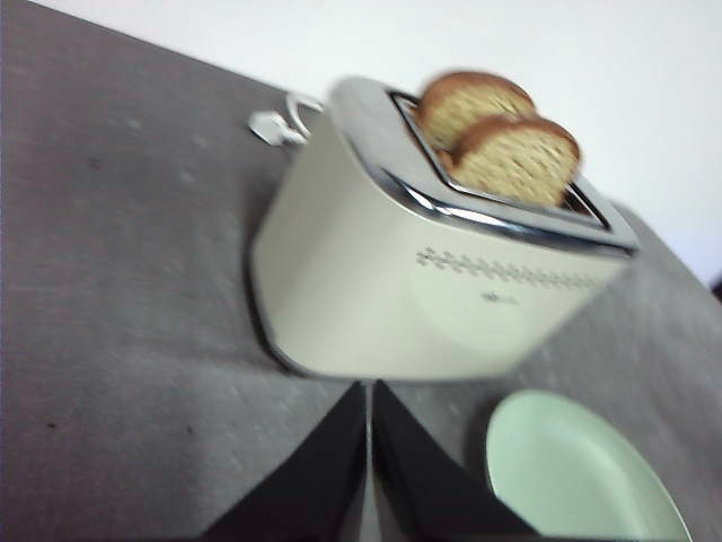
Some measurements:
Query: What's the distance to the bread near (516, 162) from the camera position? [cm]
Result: Its depth is about 33.4 cm.
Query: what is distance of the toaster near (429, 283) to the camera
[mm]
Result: It's roughly 315 mm from the lens.
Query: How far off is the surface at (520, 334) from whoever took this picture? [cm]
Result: Estimated at 40.5 cm.
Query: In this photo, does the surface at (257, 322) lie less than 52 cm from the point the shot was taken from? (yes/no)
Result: yes
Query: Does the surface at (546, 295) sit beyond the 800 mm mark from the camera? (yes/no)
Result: no
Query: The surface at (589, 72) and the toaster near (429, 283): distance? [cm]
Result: The distance is about 74.3 cm.
